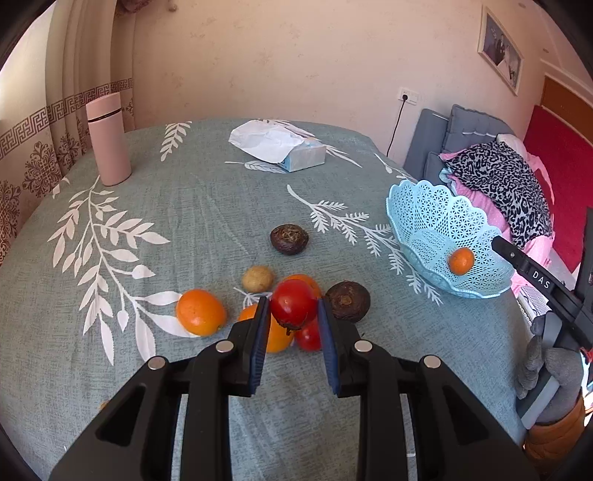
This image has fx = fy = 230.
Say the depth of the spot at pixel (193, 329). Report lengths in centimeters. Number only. 15.4
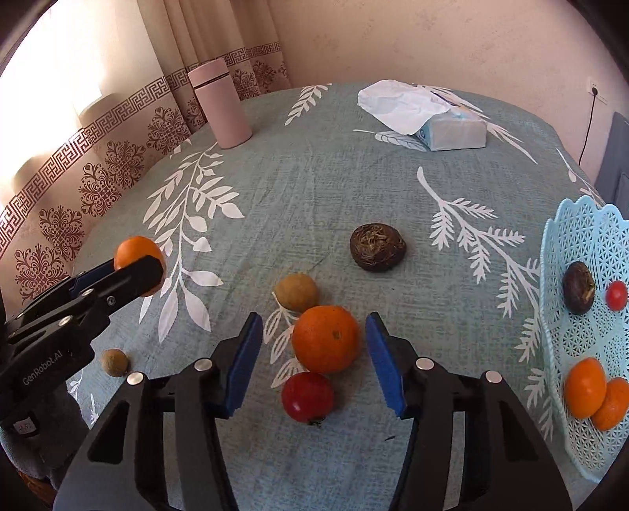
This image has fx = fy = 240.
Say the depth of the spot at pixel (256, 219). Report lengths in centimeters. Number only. 23.4
